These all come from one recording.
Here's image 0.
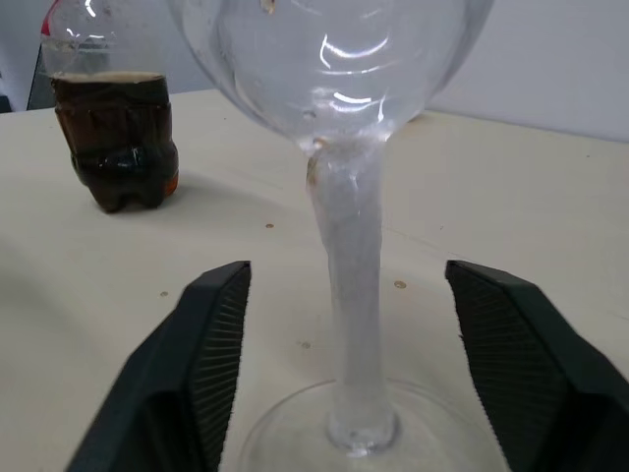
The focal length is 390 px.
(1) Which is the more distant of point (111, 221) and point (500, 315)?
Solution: point (111, 221)
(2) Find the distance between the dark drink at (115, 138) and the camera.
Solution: 23.3 cm
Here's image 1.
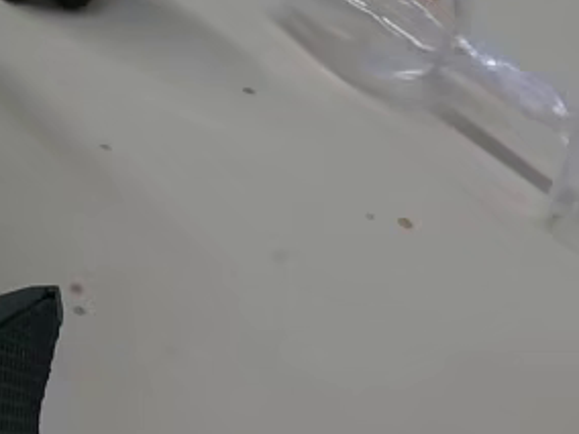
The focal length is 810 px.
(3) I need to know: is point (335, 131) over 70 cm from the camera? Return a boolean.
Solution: false
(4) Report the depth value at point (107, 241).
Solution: 23.1 cm
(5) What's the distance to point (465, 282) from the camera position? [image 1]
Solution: 27.9 cm
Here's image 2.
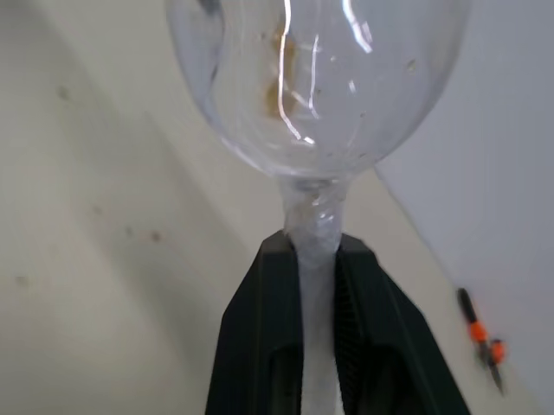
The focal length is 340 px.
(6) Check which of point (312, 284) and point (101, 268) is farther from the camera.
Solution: point (101, 268)
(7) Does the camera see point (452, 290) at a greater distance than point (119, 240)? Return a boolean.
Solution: true
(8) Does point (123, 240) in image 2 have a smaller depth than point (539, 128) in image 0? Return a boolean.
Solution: true
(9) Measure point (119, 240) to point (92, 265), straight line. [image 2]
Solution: 2.0 cm
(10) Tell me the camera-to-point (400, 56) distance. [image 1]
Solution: 41.2 cm
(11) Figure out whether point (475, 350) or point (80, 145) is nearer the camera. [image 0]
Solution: point (475, 350)
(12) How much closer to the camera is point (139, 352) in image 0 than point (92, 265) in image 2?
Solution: 8.9 cm
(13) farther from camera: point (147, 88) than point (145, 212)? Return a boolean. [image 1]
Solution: true
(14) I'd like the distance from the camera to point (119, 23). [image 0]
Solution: 23.9 cm
